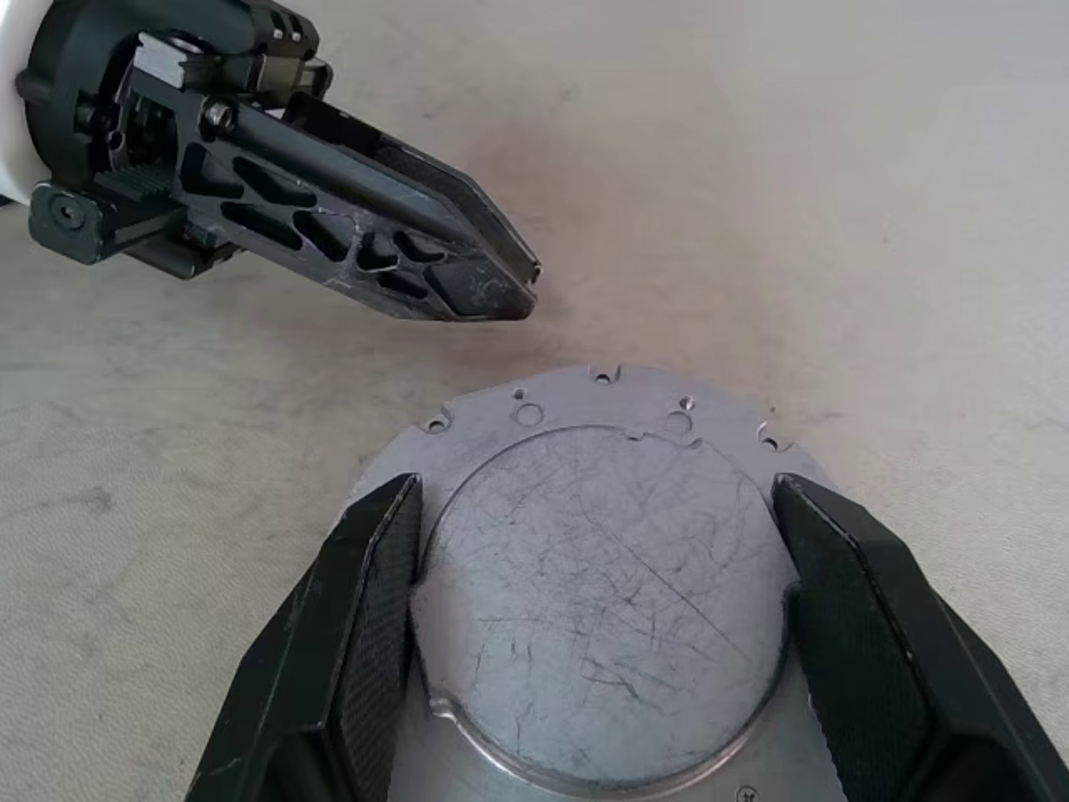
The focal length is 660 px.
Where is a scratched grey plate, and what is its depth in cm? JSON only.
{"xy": [610, 572], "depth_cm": 9.5}
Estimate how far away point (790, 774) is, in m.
0.08
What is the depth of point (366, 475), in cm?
11.1
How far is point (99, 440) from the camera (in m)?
0.14
